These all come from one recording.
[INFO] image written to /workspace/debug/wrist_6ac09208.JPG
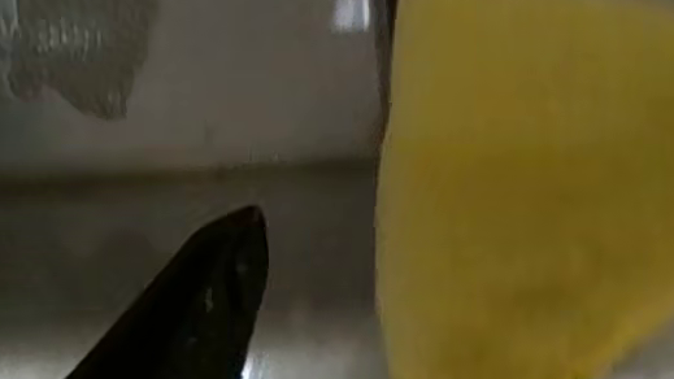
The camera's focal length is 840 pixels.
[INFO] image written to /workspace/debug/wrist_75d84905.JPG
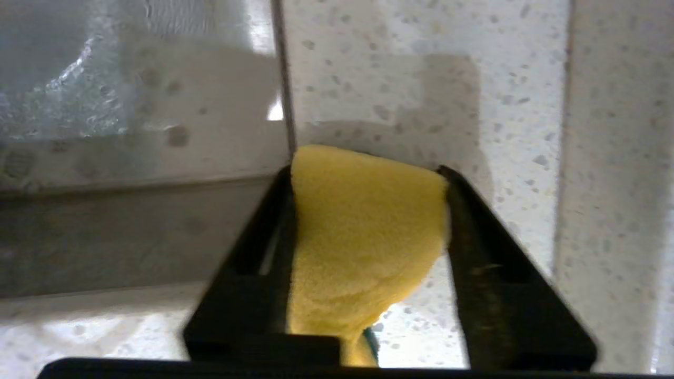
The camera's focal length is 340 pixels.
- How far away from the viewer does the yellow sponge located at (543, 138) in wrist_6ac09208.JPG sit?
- 0.121 metres
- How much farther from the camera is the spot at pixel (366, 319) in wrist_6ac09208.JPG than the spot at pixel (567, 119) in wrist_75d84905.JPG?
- 0.026 metres
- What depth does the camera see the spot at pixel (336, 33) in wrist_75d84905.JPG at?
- 0.109 metres
